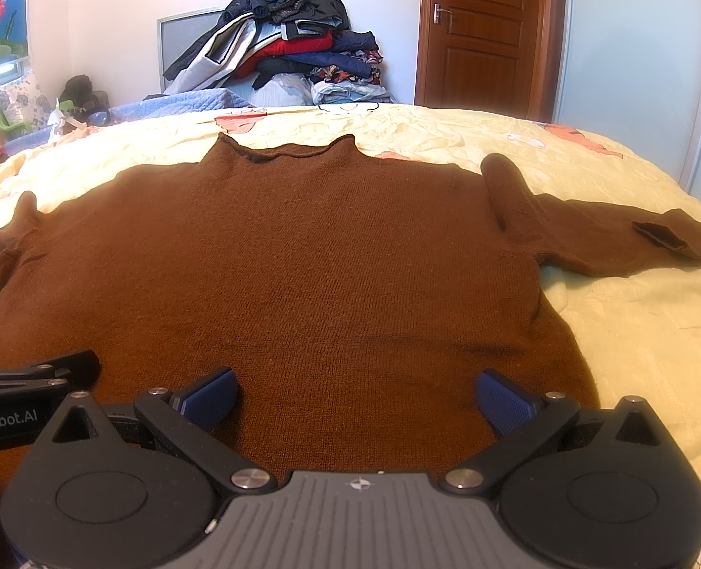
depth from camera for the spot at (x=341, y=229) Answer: 9.3 in
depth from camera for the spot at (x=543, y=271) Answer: 8.0 in
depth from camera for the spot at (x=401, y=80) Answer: 82.4 in
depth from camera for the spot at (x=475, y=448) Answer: 4.6 in
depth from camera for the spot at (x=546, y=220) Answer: 8.5 in
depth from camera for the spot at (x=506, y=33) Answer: 72.5 in
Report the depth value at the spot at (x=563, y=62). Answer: 39.9 in
